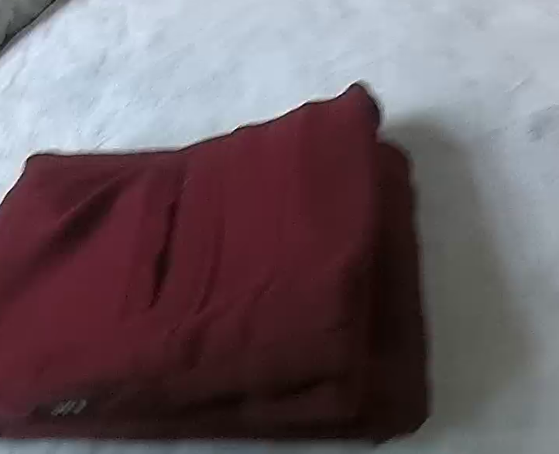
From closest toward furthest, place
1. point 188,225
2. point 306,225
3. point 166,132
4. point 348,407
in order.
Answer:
1. point 348,407
2. point 306,225
3. point 188,225
4. point 166,132

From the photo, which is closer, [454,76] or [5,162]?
[454,76]

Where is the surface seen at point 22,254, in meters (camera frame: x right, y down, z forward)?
(-0.160, 0.010, 0.270)

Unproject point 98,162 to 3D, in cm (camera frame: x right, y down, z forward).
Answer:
(-12.9, -5.2, 33.0)

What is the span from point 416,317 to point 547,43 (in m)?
0.293

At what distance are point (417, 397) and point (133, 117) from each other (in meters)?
0.362

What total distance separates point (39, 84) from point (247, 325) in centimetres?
54.2

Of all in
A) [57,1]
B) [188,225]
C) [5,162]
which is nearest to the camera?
[188,225]

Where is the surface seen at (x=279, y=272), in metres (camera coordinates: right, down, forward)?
(0.000, 0.018, 0.185)

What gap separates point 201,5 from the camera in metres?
0.538

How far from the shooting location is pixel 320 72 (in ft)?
1.236

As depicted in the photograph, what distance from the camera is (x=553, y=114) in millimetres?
280

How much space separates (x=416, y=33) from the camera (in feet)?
1.227

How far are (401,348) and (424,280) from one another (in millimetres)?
66

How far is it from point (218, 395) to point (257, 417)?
0.054ft

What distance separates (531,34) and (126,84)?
0.389m

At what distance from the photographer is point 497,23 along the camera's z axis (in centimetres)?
35.9

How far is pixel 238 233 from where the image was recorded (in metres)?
0.218

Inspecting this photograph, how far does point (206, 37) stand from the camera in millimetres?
482

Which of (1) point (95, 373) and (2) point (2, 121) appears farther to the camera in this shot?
(2) point (2, 121)

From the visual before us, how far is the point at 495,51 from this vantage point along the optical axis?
0.336m

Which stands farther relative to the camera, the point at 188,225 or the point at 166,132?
the point at 166,132

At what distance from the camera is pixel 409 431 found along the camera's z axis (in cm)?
18.0
